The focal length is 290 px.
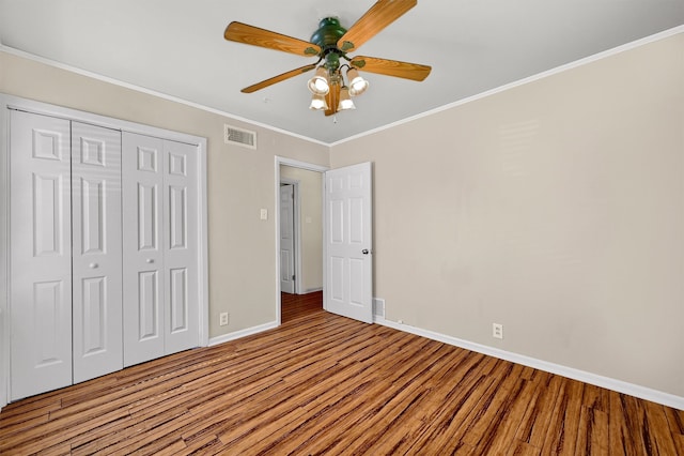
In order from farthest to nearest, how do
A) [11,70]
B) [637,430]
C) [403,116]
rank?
[403,116] → [11,70] → [637,430]

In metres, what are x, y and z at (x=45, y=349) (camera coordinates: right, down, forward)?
(-2.24, 0.91, 2.16)

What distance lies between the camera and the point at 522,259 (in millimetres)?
2570

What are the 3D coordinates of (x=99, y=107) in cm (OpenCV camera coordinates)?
(-204, -101, 241)

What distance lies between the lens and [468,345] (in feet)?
9.46

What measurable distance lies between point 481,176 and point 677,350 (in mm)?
1829

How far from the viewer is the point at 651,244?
2.02 metres

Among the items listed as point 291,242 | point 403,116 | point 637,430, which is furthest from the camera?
point 291,242

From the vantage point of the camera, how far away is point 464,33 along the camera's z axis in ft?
6.33

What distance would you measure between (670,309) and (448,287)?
1.56 metres

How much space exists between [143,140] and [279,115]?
4.40ft

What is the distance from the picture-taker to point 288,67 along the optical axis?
2.30 meters

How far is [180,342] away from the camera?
2842mm

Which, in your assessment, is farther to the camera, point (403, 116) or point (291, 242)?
point (291, 242)

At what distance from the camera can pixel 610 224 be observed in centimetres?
216

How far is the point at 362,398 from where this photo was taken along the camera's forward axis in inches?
81.7

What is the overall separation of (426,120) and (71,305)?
3.71 m

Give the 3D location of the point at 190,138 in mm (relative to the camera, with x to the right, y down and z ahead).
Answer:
(-1534, -905, 2906)

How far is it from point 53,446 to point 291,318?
8.08 feet

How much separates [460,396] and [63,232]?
10.7ft

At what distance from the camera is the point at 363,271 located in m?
3.70

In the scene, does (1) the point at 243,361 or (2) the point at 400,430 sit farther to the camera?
(1) the point at 243,361
